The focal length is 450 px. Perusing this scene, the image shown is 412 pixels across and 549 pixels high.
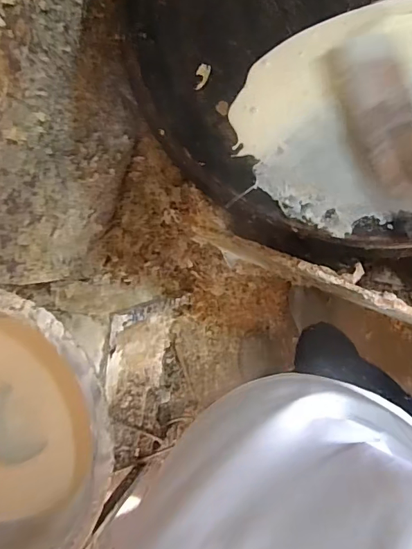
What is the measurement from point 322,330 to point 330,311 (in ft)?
0.36

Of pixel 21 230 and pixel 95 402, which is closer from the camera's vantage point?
pixel 95 402

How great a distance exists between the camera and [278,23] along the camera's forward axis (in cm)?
50.4

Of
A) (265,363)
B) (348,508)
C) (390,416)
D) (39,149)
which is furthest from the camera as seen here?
(265,363)

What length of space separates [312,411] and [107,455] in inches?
13.65

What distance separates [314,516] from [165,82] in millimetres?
475

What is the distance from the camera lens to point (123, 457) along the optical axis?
1.09 m

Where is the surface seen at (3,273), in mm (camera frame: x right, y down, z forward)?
(-345, -10, 872)

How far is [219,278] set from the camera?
1.25 m

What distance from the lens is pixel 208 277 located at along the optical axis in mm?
1251

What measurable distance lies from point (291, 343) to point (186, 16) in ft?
3.00

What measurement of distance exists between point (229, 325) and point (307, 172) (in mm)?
815

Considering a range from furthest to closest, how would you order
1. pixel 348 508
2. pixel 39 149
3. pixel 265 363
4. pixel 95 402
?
pixel 265 363, pixel 39 149, pixel 95 402, pixel 348 508

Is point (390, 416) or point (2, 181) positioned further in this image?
point (2, 181)

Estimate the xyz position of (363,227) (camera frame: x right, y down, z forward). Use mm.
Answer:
(187, -56, 509)

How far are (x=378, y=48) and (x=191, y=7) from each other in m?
0.23

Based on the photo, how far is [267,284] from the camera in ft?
4.09

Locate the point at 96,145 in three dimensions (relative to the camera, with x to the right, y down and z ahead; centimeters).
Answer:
(-23.5, -29.3, 104.1)

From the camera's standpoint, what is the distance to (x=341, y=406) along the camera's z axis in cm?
41.0

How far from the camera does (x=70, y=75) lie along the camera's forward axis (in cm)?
86.0

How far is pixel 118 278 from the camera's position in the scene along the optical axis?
1.28 m

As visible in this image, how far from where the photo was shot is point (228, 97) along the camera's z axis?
0.52m

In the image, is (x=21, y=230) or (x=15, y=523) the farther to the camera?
(x=21, y=230)
